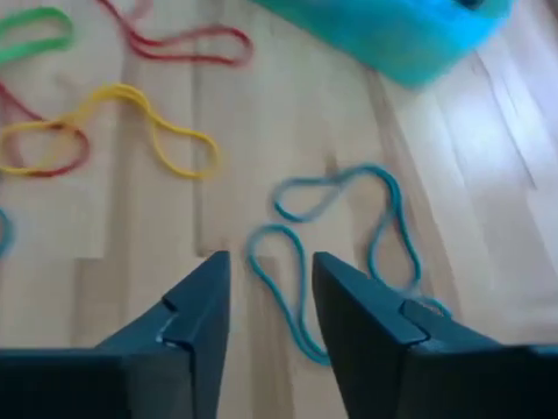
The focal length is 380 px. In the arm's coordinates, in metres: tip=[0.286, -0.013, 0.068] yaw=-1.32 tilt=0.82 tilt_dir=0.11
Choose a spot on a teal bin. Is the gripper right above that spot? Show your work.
Teal bin: at (407, 36)
Where the gripper would land: (241, 319)
Error right in the image ≈ 0.102 m
Error up in the image ≈ 0.172 m
Image right, in the arm's axes = (cos(yaw), sin(yaw)) = (cos(-1.32), sin(-1.32)) = (0.248, -0.969)
Image up, in the arm's axes = (-sin(yaw), cos(yaw)) = (0.969, 0.248)
Move = error right × image right + error up × image up = 0.102 × (0.248, -0.969) + 0.172 × (0.969, 0.248) = (0.192, -0.056) m
Goal = tip + move = (0.286, -0.013) + (0.192, -0.056) = (0.478, -0.069) m
Length of the move = √(0.192² + (-0.056)²) = 0.200 m
Lined up (within 0.02 m)? 0.200 ≥ 0.02, so no
